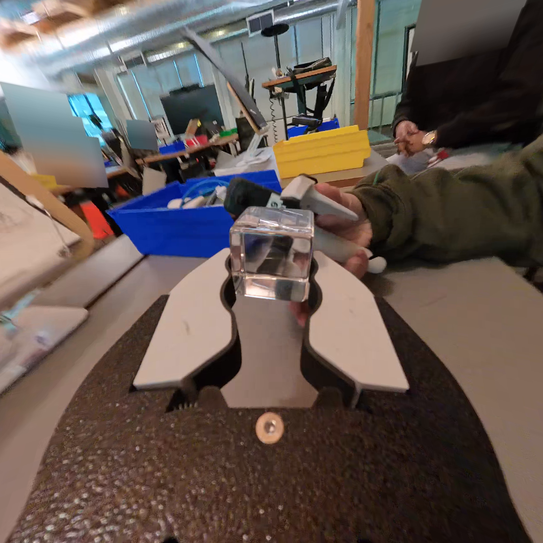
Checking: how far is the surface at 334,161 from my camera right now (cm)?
72.4
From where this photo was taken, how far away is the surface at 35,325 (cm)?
34.6
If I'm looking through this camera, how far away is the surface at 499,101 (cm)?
78.1
